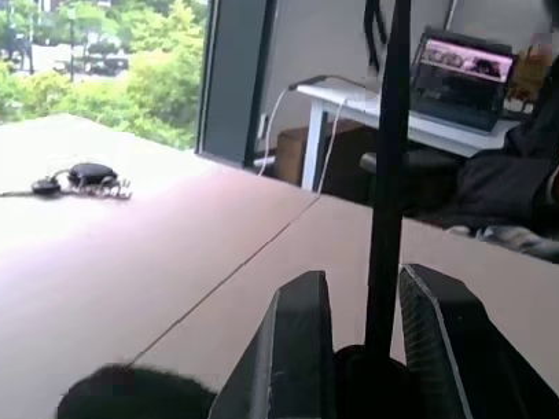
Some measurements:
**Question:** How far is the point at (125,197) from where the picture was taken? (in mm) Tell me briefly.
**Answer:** 527 millimetres or so.

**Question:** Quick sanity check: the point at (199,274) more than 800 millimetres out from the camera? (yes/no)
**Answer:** no

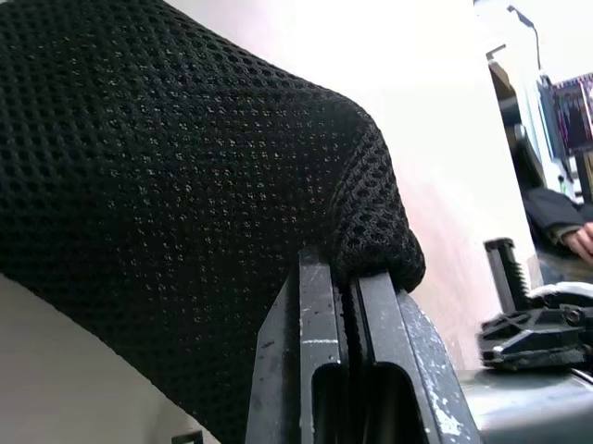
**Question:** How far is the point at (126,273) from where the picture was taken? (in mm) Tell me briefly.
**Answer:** 98 millimetres or so.

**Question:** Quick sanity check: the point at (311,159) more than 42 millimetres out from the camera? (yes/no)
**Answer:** yes

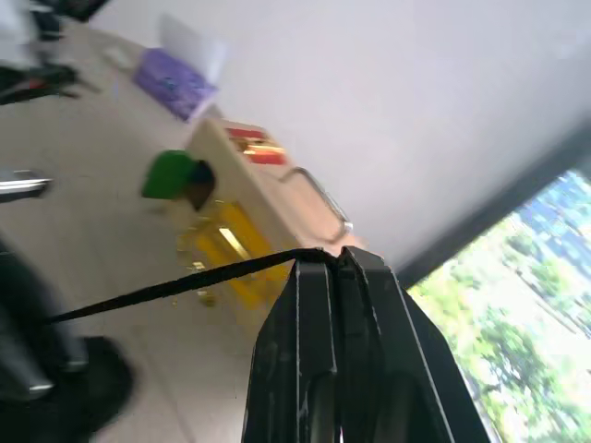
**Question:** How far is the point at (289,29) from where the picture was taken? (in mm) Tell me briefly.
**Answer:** 806 millimetres or so.

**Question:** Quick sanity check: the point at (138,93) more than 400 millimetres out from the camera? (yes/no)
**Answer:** yes

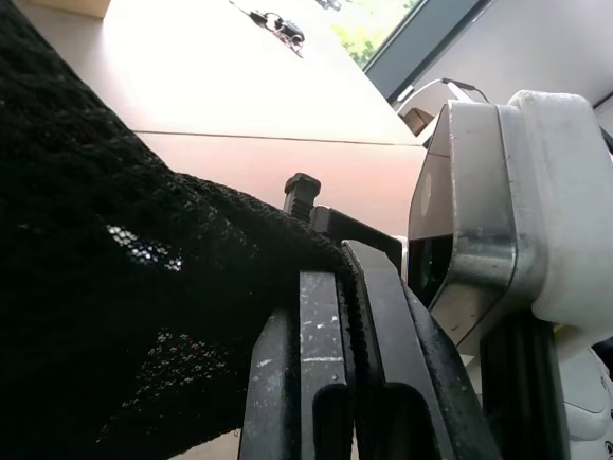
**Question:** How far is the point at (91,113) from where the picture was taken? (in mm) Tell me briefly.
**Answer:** 71 millimetres or so.

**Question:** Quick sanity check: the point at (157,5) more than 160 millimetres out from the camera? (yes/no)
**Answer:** yes

